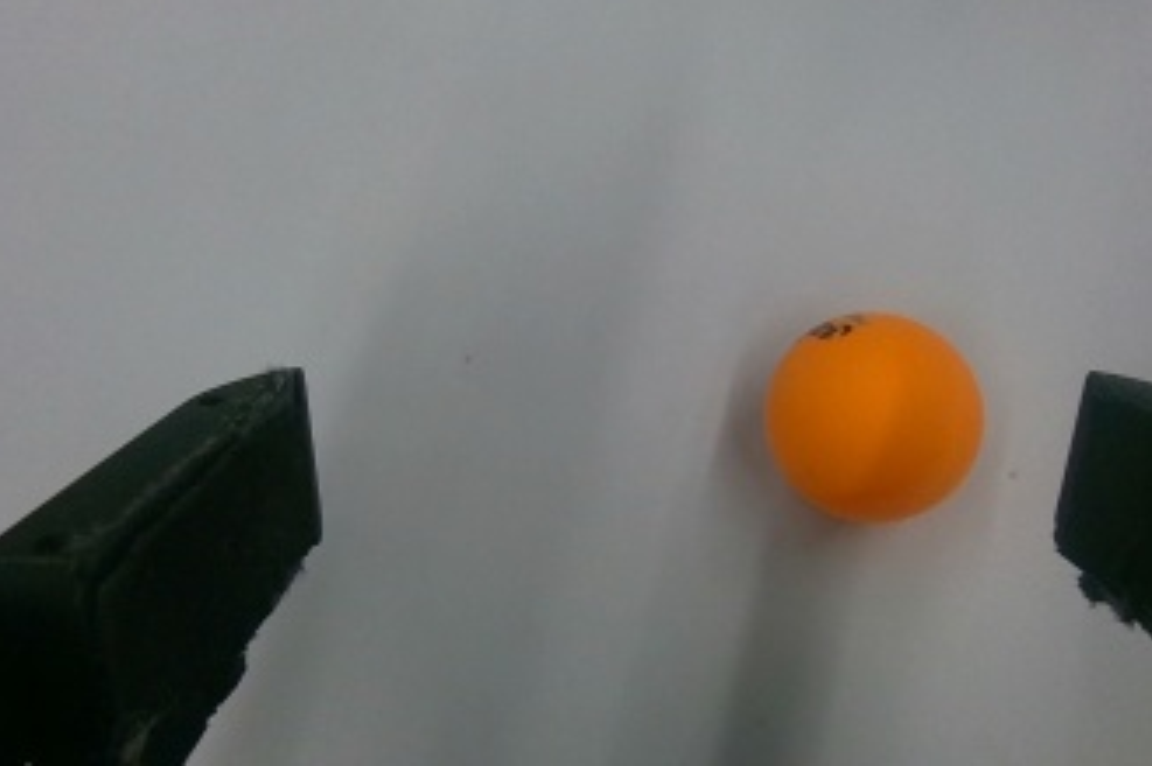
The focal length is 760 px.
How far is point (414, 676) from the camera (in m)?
0.174
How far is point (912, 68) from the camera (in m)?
0.193
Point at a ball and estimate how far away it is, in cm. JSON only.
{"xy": [877, 414], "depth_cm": 13.4}
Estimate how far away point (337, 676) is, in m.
0.177
